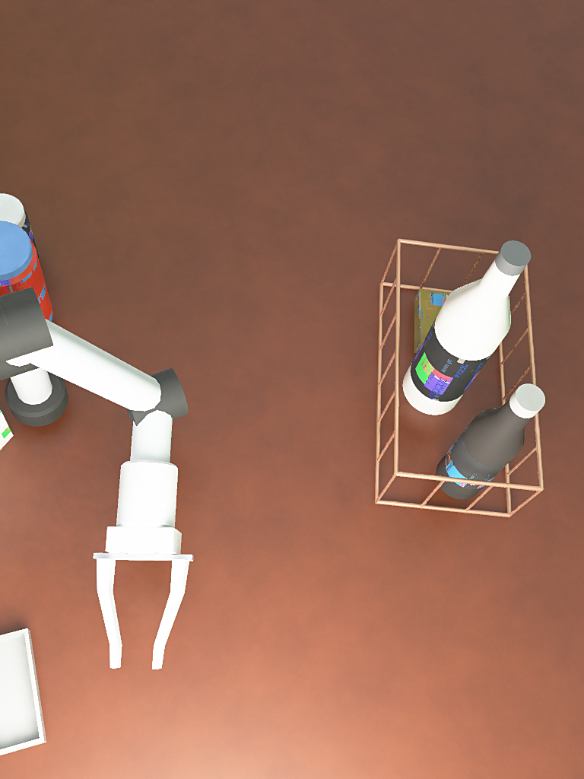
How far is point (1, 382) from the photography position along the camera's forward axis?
985 millimetres

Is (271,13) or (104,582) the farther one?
(271,13)

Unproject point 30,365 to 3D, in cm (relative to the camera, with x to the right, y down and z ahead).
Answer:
(-27.5, -2.5, 84.8)

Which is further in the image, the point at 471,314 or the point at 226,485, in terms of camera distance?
the point at 226,485

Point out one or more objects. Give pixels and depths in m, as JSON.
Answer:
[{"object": "bottle", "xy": [490, 442], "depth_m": 0.855}]

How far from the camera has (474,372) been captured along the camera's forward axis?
3.070 feet

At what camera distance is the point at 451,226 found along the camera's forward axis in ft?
3.849

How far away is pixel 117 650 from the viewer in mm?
780

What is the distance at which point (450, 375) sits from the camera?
938 mm

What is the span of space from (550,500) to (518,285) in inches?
12.42

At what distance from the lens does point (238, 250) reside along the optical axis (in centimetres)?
111.0

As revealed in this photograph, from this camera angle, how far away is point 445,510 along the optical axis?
0.977m

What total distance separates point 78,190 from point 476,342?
0.600m

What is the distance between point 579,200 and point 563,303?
19.4cm

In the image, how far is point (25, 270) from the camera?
35.44 inches

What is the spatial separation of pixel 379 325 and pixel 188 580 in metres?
0.416

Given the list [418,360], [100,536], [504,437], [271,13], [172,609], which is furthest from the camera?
[271,13]

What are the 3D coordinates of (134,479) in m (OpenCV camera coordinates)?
(-0.158, 0.090, 0.807)
